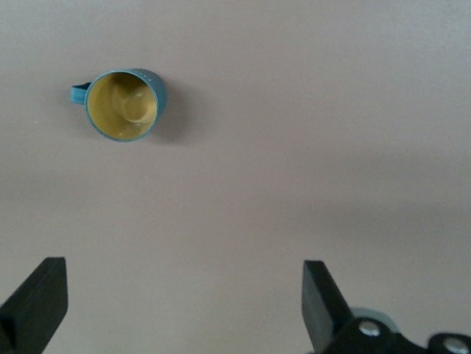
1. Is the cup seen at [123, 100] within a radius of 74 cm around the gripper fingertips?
yep
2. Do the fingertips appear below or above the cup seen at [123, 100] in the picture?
below
